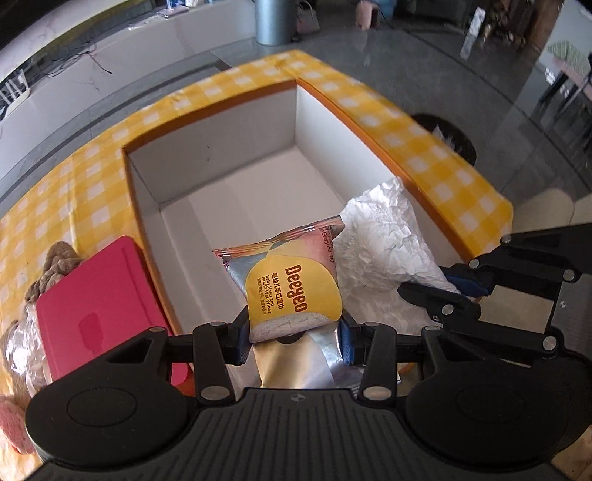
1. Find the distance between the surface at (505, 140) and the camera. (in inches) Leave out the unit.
42.0
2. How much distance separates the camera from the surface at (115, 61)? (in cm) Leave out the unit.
95.6
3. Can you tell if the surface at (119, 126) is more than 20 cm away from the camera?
Yes
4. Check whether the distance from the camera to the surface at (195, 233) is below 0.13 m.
No
